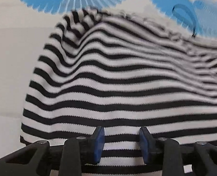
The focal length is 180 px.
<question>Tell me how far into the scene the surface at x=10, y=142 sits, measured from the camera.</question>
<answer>19.0 cm.</answer>
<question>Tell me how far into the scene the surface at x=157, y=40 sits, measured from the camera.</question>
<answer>24.0 cm.</answer>
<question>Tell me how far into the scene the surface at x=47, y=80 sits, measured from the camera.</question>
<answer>19.8 cm.</answer>
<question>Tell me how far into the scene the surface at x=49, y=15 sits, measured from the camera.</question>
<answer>28.5 cm.</answer>
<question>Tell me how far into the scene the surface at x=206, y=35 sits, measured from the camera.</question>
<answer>33.5 cm.</answer>
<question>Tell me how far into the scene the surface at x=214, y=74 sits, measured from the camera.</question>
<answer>23.4 cm.</answer>
